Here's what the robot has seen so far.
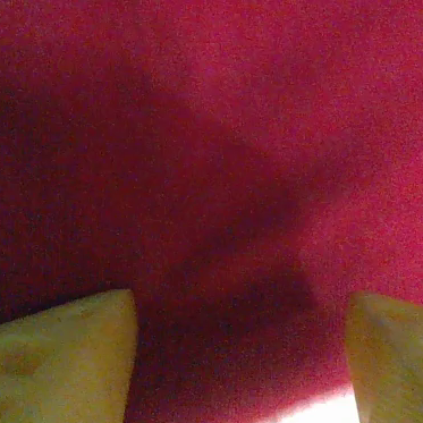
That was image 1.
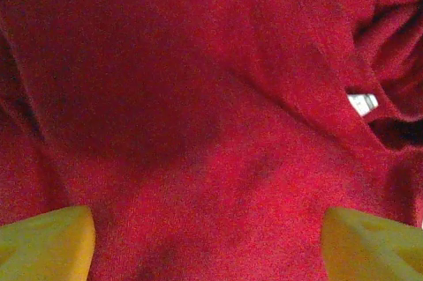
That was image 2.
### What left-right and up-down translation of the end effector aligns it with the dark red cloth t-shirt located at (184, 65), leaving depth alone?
0.8 centimetres to the left and 3.0 centimetres up should do it.

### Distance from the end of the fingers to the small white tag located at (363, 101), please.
Around 11.1 centimetres, I'd say.

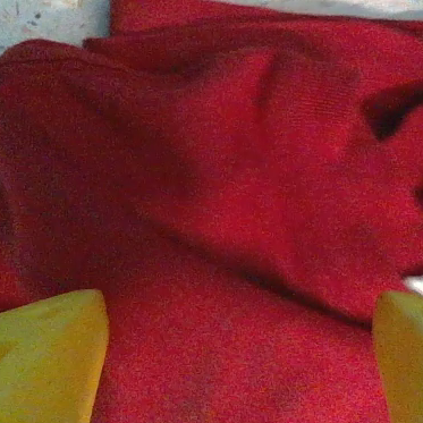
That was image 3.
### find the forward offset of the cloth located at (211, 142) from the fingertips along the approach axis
Roughly 4.4 centimetres ahead of the tips.

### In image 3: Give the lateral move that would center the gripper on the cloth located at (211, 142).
It's 0.8 centimetres to the left.

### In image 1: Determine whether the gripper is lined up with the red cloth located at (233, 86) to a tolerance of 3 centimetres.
no

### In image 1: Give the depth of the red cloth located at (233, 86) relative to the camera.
The red cloth located at (233, 86) sits about 9.1 centimetres away.

